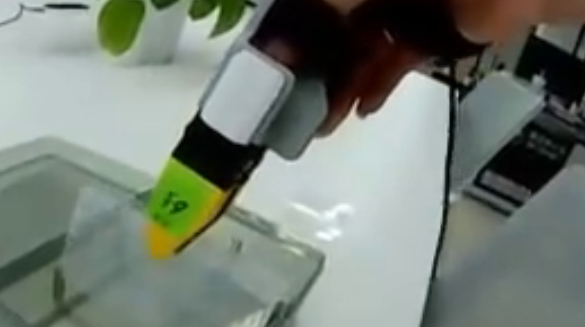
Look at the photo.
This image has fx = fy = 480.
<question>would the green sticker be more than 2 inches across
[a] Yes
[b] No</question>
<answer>b</answer>
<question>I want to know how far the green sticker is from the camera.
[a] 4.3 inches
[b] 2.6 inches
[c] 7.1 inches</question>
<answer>c</answer>
